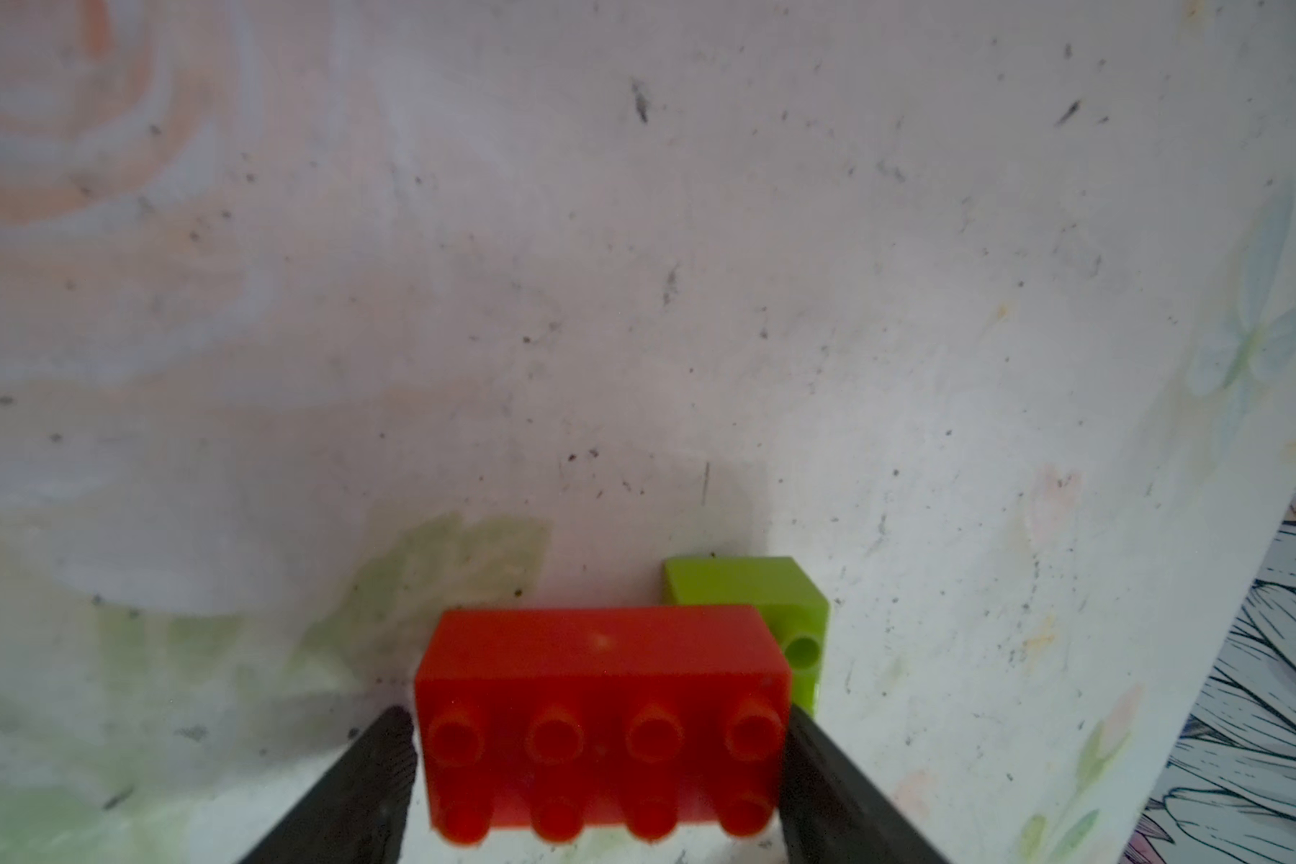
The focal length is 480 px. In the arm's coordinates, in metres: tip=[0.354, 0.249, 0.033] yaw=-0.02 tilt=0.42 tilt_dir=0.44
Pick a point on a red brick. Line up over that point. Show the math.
Red brick: at (602, 665)
Going straight down, the gripper lands at: (595, 727)
Error right in the picture ≈ -0.001 m
Error up in the picture ≈ 0.018 m
Picture right, in the arm's axes = (cos(yaw), sin(yaw)) = (cos(-0.02), sin(-0.02)) = (1.000, -0.020)
Picture up, in the arm's axes = (-sin(yaw), cos(yaw)) = (0.020, 1.000)
Move = error right × picture right + error up × picture up = -0.001 × (1.000, -0.020) + 0.018 × (0.020, 1.000) = (-0.001, 0.018) m
Target = tip + move = (0.354, 0.249) + (-0.001, 0.018) = (0.353, 0.267) m
Length of the move = √((-0.001)² + 0.018²) = 0.018 m
Lined up before moving (within 0.02 m)? 0.018 < 0.02, so yes
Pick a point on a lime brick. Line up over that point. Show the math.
Lime brick: at (737, 584)
Going straight down, the gripper lands at: (595, 727)
Error right in the picture ≈ 0.038 m
Error up in the picture ≈ 0.016 m
Picture right, in the arm's axes = (cos(yaw), sin(yaw)) = (cos(-0.02), sin(-0.02)) = (1.000, -0.020)
Picture up, in the arm's axes = (-sin(yaw), cos(yaw)) = (0.020, 1.000)
Move = error right × picture right + error up × picture up = 0.038 × (1.000, -0.020) + 0.016 × (0.020, 1.000) = (0.038, 0.015) m
Target = tip + move = (0.354, 0.249) + (0.038, 0.015) = (0.392, 0.264) m
Length of the move = √(0.038² + 0.015²) = 0.041 m
Lined up before moving (within 0.02 m)? 0.041 ≥ 0.02, so no
